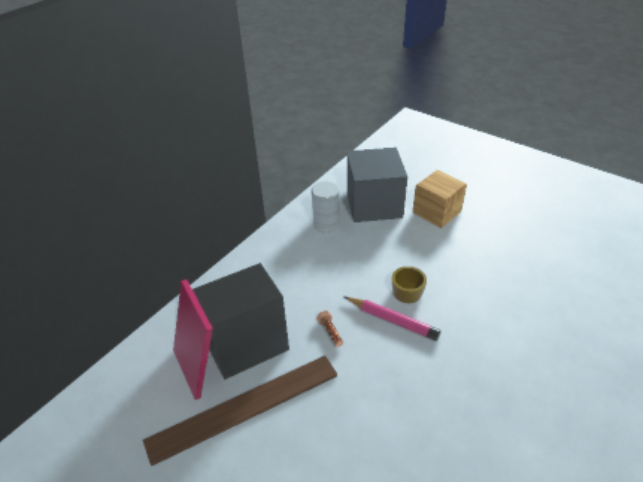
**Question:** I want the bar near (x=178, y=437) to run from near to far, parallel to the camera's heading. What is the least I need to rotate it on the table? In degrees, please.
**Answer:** 63

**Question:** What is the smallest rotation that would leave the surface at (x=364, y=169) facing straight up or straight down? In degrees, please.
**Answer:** 0

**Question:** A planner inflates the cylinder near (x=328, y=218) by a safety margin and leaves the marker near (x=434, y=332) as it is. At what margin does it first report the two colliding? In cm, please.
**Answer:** 10

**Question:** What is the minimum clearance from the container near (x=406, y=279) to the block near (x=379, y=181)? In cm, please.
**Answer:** 9

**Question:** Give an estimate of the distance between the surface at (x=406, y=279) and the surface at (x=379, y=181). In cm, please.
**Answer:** 11

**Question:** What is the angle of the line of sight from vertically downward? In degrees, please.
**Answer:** 48

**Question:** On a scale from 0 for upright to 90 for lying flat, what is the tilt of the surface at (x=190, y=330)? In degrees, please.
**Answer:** 18

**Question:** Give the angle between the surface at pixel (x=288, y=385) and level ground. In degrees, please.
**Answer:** 1

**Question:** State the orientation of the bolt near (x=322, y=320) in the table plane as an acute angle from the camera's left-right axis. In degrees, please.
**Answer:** 67

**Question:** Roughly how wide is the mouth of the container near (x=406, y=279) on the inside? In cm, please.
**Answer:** 3

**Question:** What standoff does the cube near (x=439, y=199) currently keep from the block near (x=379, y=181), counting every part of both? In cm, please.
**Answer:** 1

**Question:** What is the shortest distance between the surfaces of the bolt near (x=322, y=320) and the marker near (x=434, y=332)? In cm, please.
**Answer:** 2

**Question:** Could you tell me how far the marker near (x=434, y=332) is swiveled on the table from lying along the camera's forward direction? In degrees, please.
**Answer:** 58

